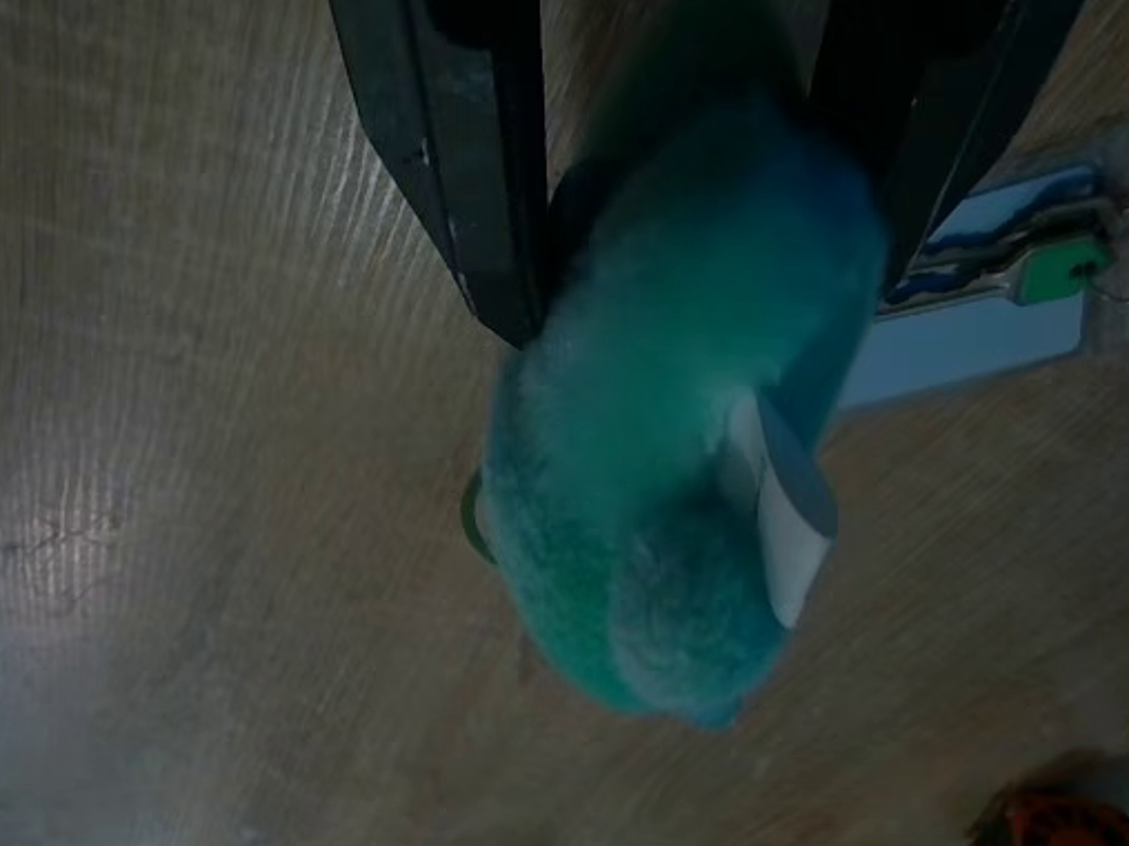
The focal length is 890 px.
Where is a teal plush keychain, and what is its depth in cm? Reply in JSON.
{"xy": [665, 409], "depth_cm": 8.2}
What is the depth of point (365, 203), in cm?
16.0
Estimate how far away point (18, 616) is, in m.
0.267
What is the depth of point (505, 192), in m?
0.073
